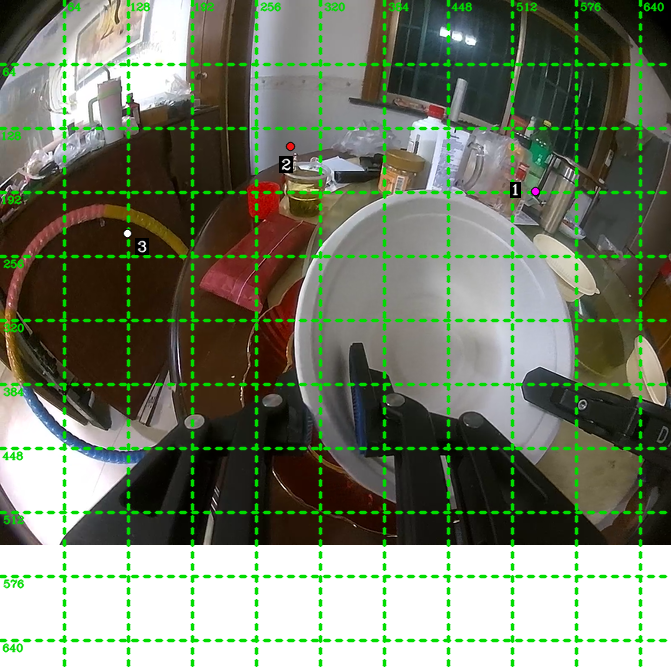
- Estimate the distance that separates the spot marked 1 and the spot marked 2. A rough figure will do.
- Between the spot marked 1 and the spot marked 2, the distance is 60 inches.
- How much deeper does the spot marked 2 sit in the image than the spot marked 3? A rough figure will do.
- The distance from the camera to the spot marked 2 exceeds that to the spot marked 3 by 37 inches.
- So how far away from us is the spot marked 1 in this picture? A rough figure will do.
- Along the camera's viewing axis, the spot marked 1 is 28 inches out.
